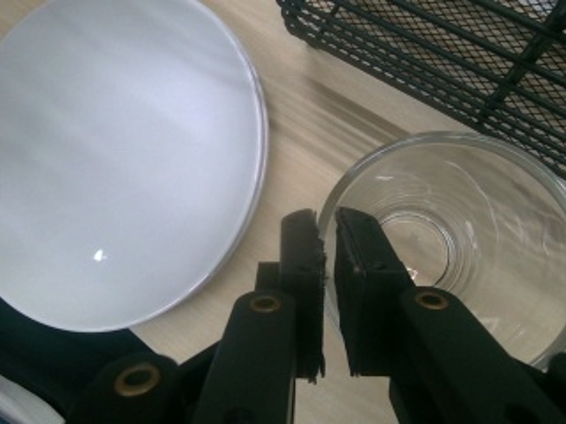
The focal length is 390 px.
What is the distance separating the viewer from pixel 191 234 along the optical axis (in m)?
0.21

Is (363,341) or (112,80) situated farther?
(112,80)

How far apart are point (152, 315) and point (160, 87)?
13.5 cm

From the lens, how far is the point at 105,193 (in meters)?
0.24

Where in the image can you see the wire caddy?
(526,80)

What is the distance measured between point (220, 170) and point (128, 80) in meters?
0.09

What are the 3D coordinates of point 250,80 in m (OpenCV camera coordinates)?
(-0.017, -0.069, 0.201)

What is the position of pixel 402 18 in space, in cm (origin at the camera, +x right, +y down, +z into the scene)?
(6.2, -10.0, 19.6)

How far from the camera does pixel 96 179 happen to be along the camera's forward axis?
0.24 m

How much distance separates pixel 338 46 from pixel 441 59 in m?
0.05

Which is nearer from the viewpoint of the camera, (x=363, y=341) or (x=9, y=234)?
(x=363, y=341)

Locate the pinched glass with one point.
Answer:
[481, 239]

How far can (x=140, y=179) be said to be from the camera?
0.23 m

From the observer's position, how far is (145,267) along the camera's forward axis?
0.22m

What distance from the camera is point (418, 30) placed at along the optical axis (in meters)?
0.20

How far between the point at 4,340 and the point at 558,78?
379mm

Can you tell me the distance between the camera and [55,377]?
28.3 centimetres

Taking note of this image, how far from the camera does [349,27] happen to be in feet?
0.55

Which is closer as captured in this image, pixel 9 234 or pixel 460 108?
pixel 460 108
